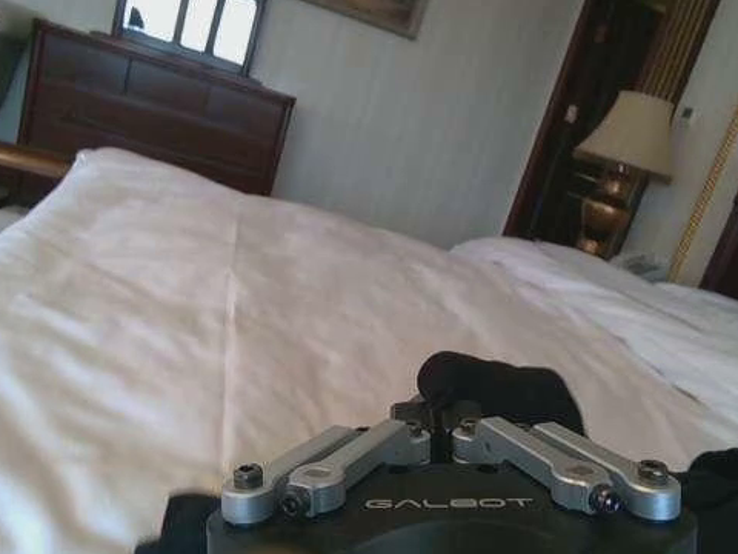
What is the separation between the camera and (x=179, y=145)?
9.551 ft

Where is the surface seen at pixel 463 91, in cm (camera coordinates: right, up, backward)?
(57.4, 111.8, -363.0)

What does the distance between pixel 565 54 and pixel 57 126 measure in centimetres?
284.6

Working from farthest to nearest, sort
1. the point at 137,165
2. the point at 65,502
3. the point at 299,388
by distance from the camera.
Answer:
1. the point at 137,165
2. the point at 299,388
3. the point at 65,502

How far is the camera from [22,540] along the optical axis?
1.104 ft

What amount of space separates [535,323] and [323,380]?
1.880 ft

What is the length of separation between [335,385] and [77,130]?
2.627 m

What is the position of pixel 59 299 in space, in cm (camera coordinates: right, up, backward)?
(-31.9, -2.3, -64.0)

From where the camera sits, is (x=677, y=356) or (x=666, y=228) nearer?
(x=677, y=356)

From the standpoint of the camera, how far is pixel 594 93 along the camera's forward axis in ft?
11.877

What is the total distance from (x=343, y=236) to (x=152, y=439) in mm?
921

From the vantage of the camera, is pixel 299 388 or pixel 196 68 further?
pixel 196 68

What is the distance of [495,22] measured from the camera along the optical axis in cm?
354.2

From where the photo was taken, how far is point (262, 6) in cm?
320.4

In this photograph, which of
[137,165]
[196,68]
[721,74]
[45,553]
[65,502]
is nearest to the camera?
[45,553]

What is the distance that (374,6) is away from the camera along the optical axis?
3.361m

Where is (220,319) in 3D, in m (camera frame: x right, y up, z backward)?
(-0.167, -0.048, -0.697)

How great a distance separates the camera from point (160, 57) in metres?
2.784

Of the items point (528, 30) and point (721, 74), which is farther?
point (528, 30)

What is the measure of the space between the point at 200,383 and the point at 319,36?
3.150 m

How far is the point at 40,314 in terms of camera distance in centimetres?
59.4

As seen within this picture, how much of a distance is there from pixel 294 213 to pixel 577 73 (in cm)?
282.5

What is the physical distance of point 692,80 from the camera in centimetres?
259.3
